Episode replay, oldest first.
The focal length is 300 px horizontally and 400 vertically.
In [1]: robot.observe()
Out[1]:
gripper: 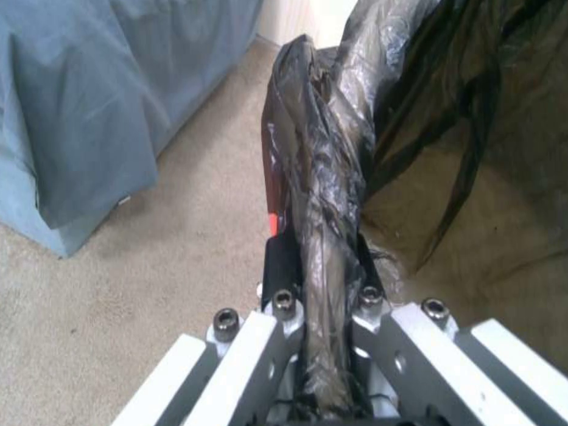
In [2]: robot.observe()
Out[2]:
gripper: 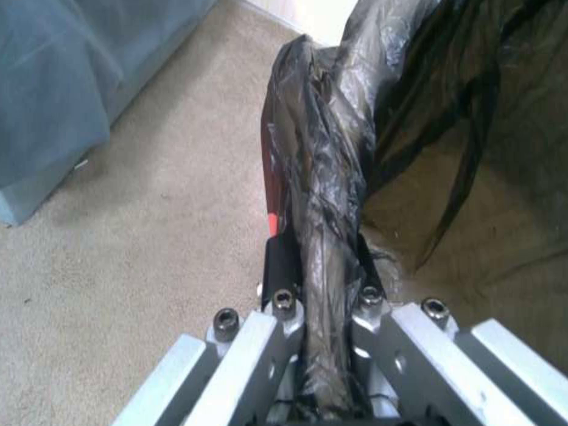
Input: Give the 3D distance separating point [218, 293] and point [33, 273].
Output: 25.4 centimetres
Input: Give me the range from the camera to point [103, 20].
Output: 33.4 centimetres
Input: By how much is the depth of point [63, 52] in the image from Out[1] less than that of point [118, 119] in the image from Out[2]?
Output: 33.2 centimetres
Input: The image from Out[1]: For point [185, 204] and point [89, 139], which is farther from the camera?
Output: Point [185, 204]
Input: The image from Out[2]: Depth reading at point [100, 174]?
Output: 50.7 centimetres
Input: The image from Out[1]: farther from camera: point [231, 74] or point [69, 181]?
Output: Point [231, 74]
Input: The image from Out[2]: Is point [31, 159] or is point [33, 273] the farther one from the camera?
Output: Point [33, 273]
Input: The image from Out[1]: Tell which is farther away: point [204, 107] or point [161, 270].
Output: Point [204, 107]
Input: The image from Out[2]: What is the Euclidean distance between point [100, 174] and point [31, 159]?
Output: 23.4 centimetres
